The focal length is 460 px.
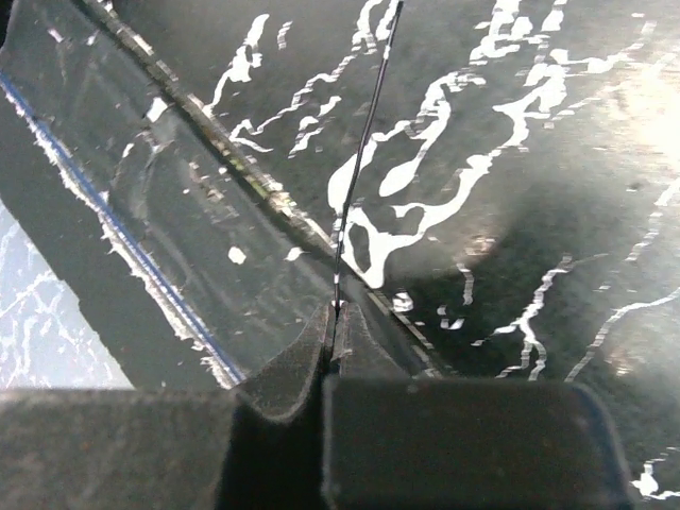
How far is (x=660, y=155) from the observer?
119 millimetres

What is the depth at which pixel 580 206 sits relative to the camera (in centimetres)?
12.9

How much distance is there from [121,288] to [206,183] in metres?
0.07

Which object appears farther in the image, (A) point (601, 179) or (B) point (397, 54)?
(B) point (397, 54)

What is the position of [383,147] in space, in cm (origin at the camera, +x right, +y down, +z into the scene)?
(1.5, -3.7, 15.6)

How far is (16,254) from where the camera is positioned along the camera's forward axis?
0.883ft

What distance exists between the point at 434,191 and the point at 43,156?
0.694ft

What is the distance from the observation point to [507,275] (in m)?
0.14

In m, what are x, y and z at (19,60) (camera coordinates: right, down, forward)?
(-0.170, -0.104, 0.252)

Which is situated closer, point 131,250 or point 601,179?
point 601,179

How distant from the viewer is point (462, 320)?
0.15 m

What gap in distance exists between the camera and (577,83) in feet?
0.41

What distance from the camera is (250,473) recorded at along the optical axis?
0.05 metres

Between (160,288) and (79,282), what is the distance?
0.06 metres

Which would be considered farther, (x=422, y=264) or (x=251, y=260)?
(x=251, y=260)

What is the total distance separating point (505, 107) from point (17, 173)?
257mm

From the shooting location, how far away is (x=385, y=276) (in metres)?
0.16

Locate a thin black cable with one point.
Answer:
(358, 159)
